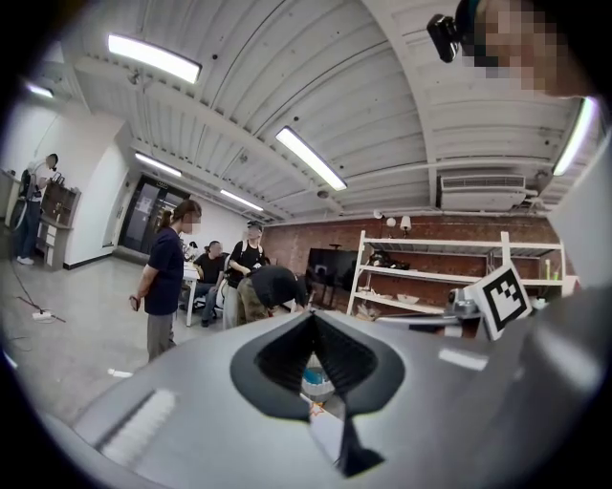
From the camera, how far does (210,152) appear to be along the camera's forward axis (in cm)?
220.2

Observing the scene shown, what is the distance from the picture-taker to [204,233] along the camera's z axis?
402.6cm

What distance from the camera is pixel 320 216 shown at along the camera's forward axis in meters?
3.900

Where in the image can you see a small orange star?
(315, 409)

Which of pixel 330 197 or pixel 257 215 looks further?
pixel 257 215

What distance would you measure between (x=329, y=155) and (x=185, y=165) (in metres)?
3.295

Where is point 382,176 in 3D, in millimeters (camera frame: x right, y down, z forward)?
(1216, -1090, 2057)

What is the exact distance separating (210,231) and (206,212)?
0.644 metres

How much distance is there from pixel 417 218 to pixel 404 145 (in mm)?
1389

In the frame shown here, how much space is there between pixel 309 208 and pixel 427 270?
3149 mm

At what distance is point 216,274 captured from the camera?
213.3 centimetres

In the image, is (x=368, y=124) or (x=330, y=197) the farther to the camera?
(x=330, y=197)

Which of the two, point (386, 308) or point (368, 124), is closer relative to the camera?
point (368, 124)

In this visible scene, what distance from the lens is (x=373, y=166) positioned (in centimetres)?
191.7

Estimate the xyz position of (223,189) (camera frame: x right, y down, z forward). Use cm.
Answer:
(-199.0, -127.0, 299.8)

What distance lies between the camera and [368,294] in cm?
197.8

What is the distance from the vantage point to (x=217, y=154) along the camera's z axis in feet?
7.418

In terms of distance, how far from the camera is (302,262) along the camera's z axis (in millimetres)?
3809
